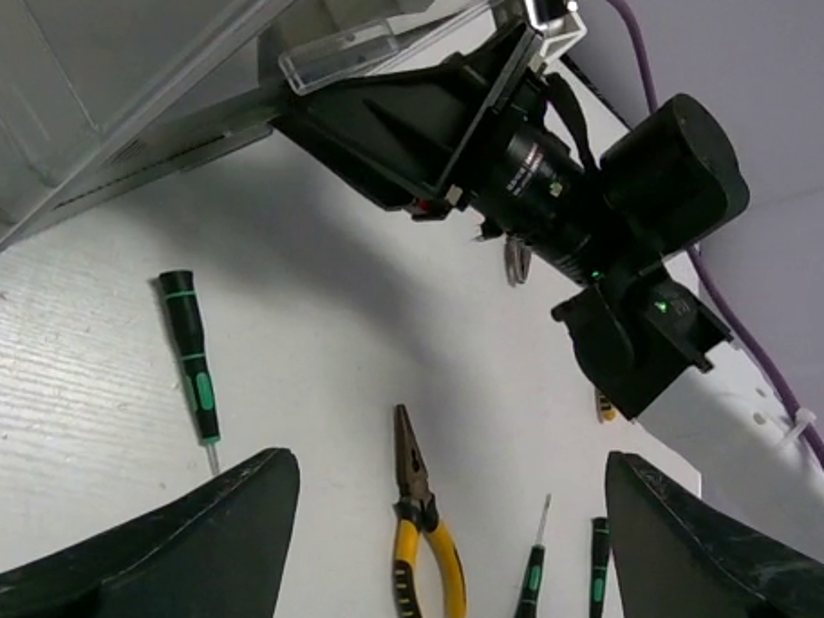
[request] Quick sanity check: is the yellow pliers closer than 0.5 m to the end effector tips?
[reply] yes
